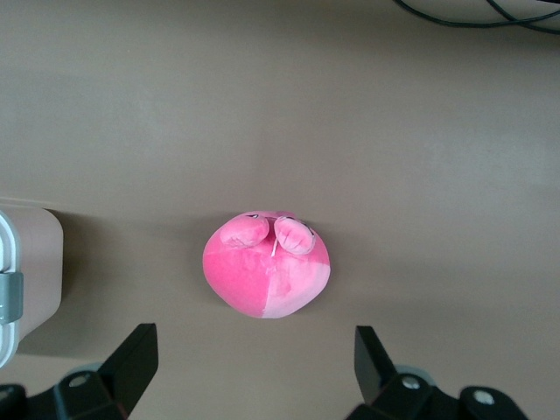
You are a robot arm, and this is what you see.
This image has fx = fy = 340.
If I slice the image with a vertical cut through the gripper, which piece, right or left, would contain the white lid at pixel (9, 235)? left
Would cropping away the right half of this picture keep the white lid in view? yes
